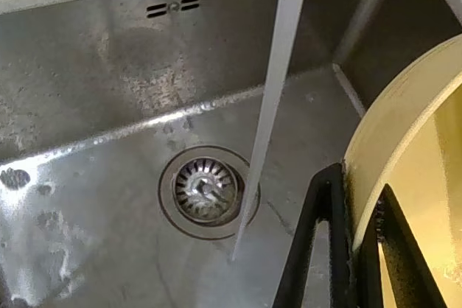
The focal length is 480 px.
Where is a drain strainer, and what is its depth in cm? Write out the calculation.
Pixel: (200, 180)
Endpoints: (193, 236), (208, 146)
Apparent size = √((208 − 193)² + (236 − 146)²) = 91 px
Real size ≈ 11.2 cm
Depth = focal length × real size / apparent size = 480 × 11.2 / 91 = 59.1 cm
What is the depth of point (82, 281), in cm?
50.4
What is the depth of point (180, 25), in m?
0.450
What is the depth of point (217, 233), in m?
0.557
